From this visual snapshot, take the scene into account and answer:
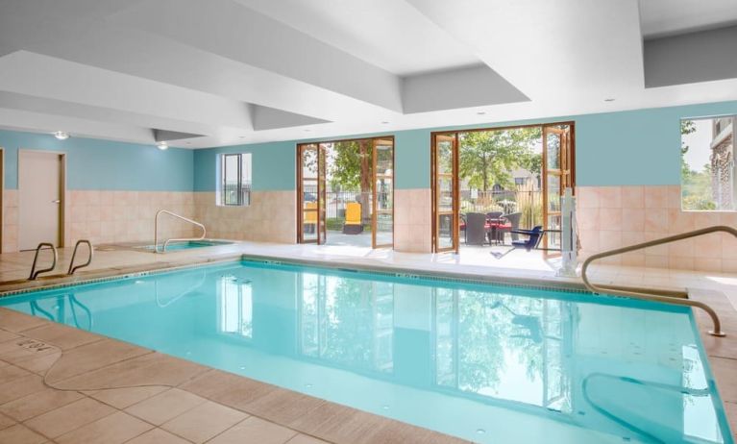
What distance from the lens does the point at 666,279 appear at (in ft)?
18.8

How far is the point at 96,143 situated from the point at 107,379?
8826 mm

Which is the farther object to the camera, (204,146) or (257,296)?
(204,146)

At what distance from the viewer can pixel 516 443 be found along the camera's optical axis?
2340 mm

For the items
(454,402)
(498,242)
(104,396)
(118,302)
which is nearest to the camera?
(104,396)

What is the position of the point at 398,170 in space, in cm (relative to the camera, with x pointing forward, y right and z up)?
(880, 55, 94)

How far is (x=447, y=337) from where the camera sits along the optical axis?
4.10 meters

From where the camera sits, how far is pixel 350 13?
4.33m

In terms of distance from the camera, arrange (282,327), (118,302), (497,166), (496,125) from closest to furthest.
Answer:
(282,327)
(118,302)
(496,125)
(497,166)

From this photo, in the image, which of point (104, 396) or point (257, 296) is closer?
point (104, 396)

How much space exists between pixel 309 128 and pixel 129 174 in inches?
192

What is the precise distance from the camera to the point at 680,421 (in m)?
2.60

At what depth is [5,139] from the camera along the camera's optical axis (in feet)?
27.9

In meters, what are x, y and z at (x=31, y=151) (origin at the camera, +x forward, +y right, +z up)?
(8.95, -6.28, 1.32)

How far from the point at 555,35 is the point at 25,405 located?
4.16 meters

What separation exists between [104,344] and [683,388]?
376 centimetres

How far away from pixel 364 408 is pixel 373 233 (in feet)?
20.6

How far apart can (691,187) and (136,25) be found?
7.03 metres

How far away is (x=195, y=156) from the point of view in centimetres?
1184

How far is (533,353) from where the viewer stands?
3732 mm

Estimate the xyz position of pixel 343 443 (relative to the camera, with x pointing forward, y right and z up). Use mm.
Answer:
(1932, -100, -891)

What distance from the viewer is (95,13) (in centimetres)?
325
